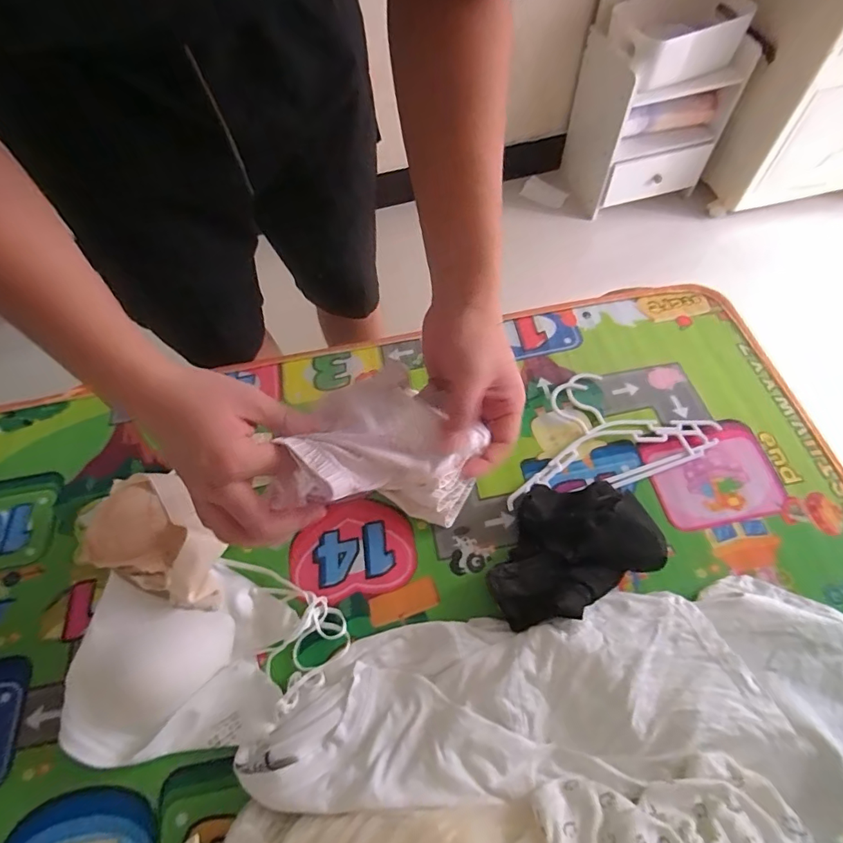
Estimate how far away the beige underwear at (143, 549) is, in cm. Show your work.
Edges: (78, 546), (227, 546)
Physical size: about 16.9 cm
Apparent size = 227 - 78 = 149 px
Focal length: about 470 px
Depth = focal length * physical size / apparent size = 470 * 16.9 / 149 = 53.3 cm
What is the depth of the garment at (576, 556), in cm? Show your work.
Edges: (490, 594), (640, 502)
Physical size: about 19.6 cm
Apparent size = sqrt((640 - 490)^2 + (594 - 502)^2) = 176 px
Depth = focal length * physical size / apparent size = 470 * 19.6 / 176 = 52.3 cm
